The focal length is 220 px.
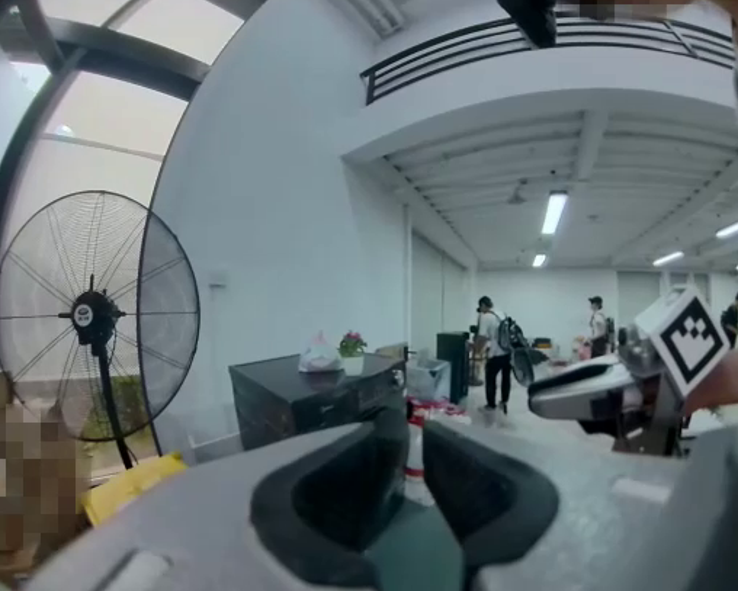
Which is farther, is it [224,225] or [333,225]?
[333,225]

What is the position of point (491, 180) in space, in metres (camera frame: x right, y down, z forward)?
(1.341, -1.322, 2.105)

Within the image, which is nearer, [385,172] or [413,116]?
[413,116]

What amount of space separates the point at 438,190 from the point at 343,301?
1.860m

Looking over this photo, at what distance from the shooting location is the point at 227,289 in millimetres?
1052

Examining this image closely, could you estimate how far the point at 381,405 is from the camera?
75.7 centimetres

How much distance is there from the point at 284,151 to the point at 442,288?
3.330m

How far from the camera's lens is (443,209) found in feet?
9.728

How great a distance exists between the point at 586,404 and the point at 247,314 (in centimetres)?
132.1

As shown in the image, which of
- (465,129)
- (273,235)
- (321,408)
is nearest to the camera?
(321,408)

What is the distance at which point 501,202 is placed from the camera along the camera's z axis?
2.509 m

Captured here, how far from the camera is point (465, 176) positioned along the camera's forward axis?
212.8 cm

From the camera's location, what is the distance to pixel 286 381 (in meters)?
0.660

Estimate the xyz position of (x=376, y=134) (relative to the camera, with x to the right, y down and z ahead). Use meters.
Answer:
(0.037, -1.211, 1.458)

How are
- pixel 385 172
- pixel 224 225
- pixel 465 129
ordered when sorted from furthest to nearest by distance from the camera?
pixel 385 172 > pixel 465 129 > pixel 224 225

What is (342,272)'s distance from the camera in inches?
67.29

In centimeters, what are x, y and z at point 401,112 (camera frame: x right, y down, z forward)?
(20.3, -132.2, 132.6)

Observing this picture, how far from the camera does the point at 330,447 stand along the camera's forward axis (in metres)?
0.075

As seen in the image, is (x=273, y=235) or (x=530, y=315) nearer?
(x=273, y=235)

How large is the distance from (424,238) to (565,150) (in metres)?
2.245

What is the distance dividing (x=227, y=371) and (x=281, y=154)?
1331 mm

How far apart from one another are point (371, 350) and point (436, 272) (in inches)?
90.58

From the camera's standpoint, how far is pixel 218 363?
98.2 cm
